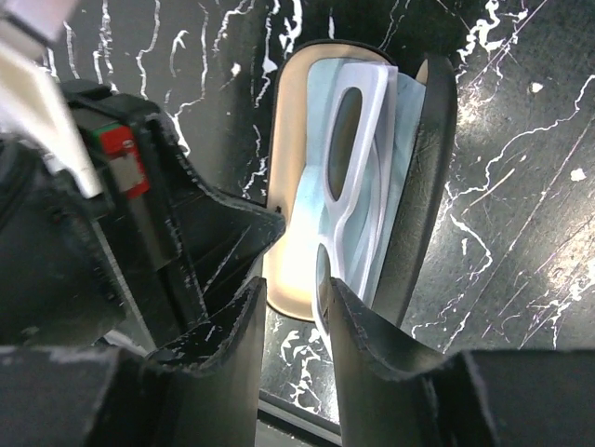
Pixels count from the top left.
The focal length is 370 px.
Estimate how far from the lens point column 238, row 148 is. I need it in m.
Its depth is about 0.231 metres.

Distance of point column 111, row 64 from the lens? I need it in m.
Looks like 0.234 metres.

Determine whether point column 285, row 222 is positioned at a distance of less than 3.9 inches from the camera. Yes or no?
no

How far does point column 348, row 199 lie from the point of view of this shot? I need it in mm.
Its depth is about 155 millimetres.

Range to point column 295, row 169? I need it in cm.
The camera is 19.7 centimetres from point column 295, row 169.

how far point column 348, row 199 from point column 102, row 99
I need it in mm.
They're about 97 millimetres apart.

